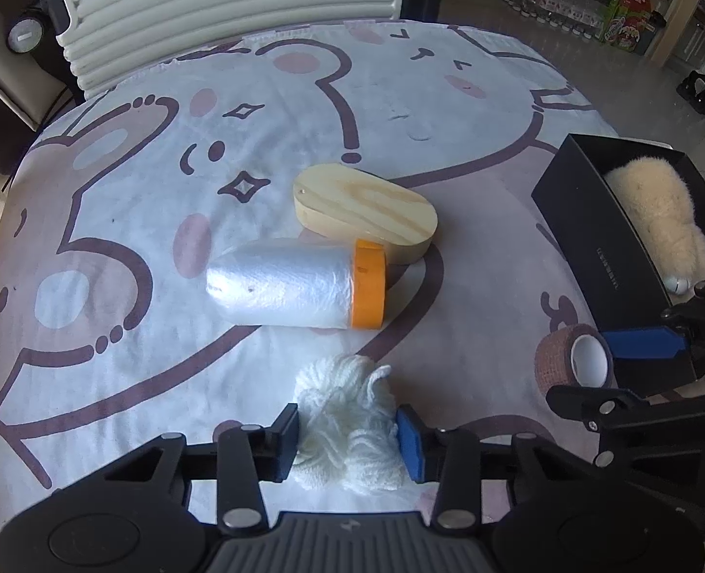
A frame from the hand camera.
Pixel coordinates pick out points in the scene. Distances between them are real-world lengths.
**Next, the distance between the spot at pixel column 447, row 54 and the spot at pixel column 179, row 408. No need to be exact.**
roughly 45 cm

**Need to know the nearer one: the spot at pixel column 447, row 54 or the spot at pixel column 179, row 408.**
That's the spot at pixel column 179, row 408.

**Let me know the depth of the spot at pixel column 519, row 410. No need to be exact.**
About 19 cm.

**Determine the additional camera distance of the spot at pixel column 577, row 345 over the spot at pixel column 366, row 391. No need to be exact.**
About 3 cm.

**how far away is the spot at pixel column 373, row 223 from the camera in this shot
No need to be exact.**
That's 21 cm.

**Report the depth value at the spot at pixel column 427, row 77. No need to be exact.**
Close to 33 cm.

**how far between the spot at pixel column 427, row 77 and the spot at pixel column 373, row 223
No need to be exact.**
23 cm

